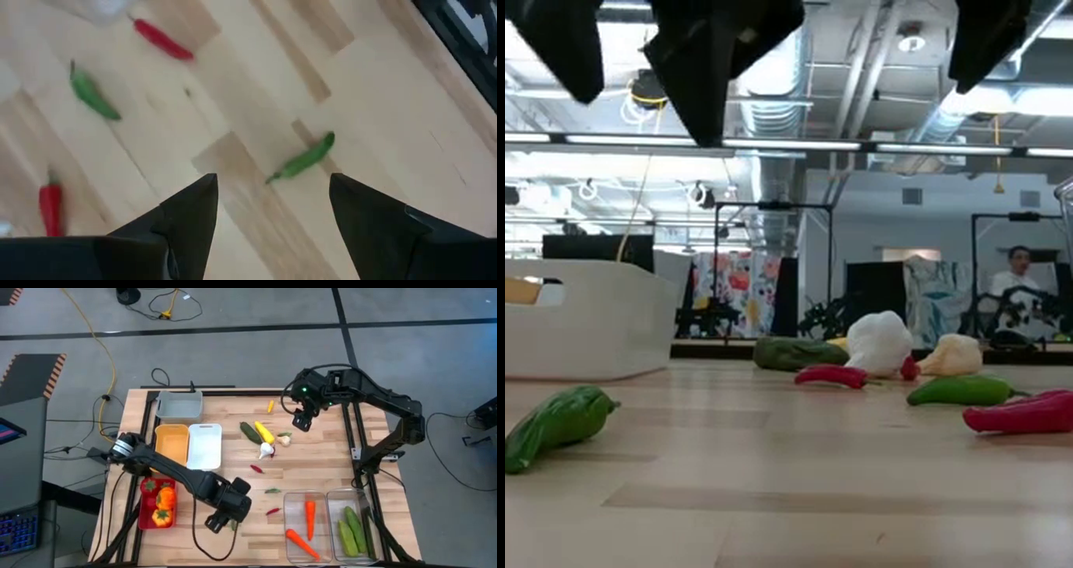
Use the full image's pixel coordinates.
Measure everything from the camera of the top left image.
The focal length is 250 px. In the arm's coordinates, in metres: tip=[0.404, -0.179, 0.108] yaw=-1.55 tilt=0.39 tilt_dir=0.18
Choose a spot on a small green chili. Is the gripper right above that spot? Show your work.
Small green chili: at (302, 158)
Where the gripper would land: (271, 169)
Error right in the image ~ 0.026 m
Error up in the image ~ 0.009 m
Image right, in the arm's axes = (cos(yaw), sin(yaw)) = (cos(-1.55), sin(-1.55)) = (0.021, -1.000)
Image up, in the arm's axes = (-sin(yaw), cos(yaw)) = (1.000, 0.021)
Move = error right * image right + error up * image up = 0.026 * (0.021, -1.000) + 0.009 * (1.000, 0.021) = (0.010, -0.026) m
New position = tip + move = (0.404, -0.179) + (0.010, -0.026) = (0.414, -0.205) m
Distance to move = sqrt(0.010**2 + (-0.026)**2) = 0.028 m
Lined up (within 0.02 m)? 0.028 >= 0.02, so no
